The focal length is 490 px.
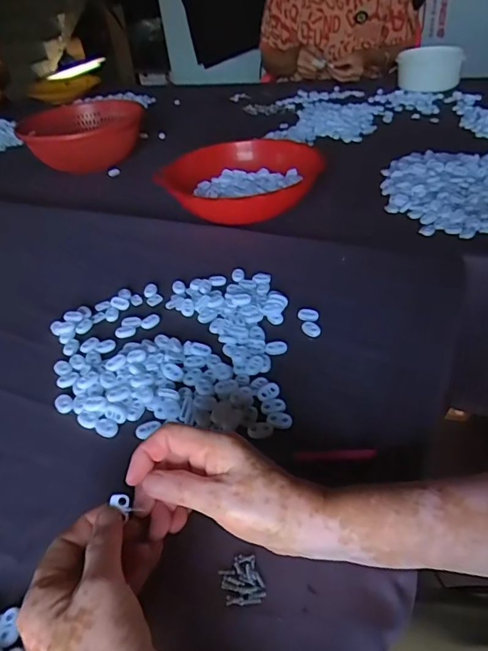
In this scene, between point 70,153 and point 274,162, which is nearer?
point 274,162

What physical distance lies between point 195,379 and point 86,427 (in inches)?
4.29

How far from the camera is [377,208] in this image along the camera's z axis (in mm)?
756

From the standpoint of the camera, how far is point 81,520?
12.16 inches

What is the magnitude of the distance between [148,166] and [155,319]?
0.615 meters

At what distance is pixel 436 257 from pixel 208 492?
474mm

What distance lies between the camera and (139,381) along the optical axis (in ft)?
1.543

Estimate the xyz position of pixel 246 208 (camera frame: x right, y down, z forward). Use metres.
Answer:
(0.004, -0.162, 0.679)

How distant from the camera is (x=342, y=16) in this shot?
4.322 ft

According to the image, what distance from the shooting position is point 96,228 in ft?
2.505

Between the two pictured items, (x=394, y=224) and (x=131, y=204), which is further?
(x=131, y=204)

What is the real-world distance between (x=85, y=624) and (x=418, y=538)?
194 mm

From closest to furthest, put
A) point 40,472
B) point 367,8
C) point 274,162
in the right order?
point 40,472, point 274,162, point 367,8

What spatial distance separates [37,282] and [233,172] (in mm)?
377

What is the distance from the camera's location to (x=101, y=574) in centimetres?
26.0

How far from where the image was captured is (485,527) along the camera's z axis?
0.300 meters

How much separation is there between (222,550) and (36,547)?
5.47 inches

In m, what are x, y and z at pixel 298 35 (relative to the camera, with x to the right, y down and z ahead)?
(0.156, -0.837, 1.416)

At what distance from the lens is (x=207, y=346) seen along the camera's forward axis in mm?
508

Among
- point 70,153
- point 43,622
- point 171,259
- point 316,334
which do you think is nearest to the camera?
point 43,622

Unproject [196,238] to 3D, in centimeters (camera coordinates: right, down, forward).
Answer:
(-6.8, -12.4, 70.5)

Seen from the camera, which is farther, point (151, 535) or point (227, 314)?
point (227, 314)

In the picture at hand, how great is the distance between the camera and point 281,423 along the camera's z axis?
424 millimetres
